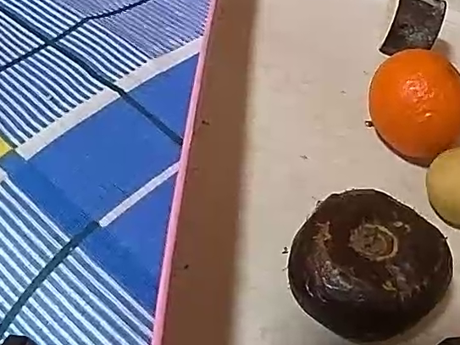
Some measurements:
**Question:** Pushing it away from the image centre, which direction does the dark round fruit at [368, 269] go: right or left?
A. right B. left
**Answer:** A.

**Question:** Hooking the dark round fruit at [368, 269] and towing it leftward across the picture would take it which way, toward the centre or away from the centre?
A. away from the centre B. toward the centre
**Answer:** B.

